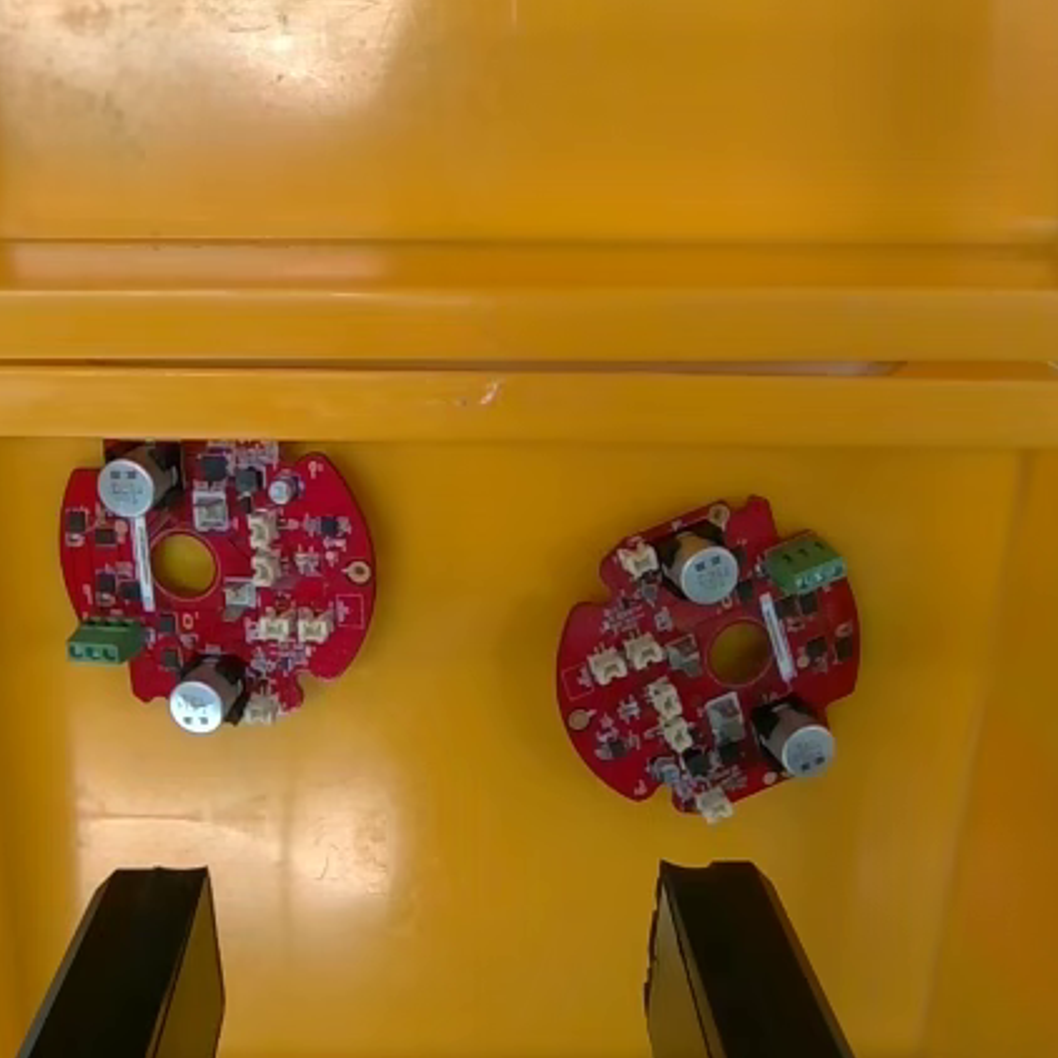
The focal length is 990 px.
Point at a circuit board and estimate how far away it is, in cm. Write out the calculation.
Pixel: (643, 688)
Endpoints: (612, 785), (791, 537)
Span in pixels = sqrt((791 - 612)^2 + (785 - 537)^2) = 306 px
Real span ≈ 8.7 cm
Depth = focal length * real span / span in pixels = 990 * 8.7 / 306 = 28.1 cm
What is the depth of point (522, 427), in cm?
20.5
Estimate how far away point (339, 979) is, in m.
0.318
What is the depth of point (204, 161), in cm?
25.4
